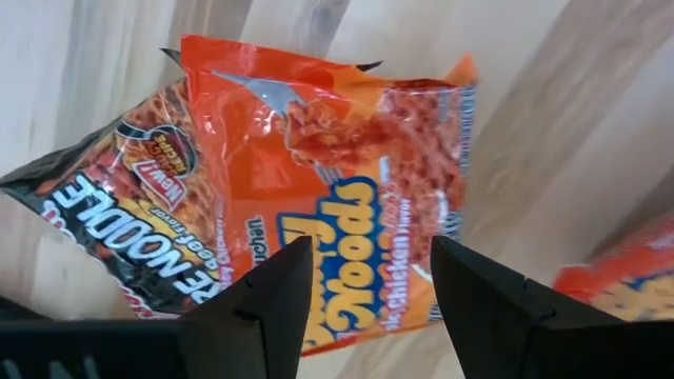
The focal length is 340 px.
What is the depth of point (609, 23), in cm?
15.0
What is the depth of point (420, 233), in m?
0.150
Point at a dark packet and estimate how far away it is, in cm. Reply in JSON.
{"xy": [73, 227], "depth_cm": 15.3}
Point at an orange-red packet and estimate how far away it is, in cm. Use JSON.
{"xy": [337, 180], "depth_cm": 13.8}
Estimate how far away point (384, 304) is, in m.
0.160
